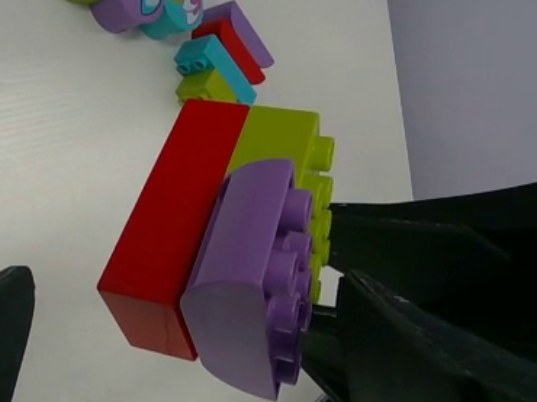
Q: If the arm is centered on the red lego seen at (144, 279) and needs to be centered on the purple brick seen at (247, 295), does it move right or left in the camera view?
[1] right [2] left
A: [1]
Q: To nest the red lego seen at (144, 279) onto the purple brick seen at (247, 295), which horizontal direction must the red lego seen at (144, 279) move as the camera sees it: left or right?
[1] right [2] left
A: [1]
